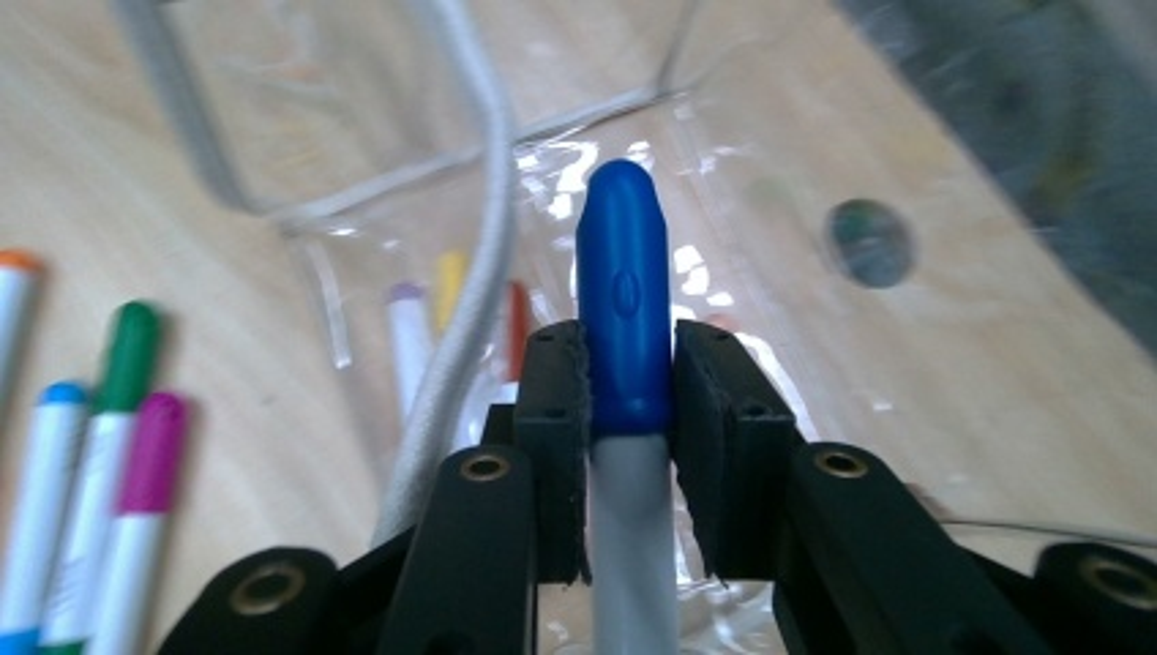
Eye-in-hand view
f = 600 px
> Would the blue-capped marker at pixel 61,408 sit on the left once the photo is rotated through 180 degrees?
No
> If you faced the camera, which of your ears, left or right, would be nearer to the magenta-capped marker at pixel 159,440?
Right
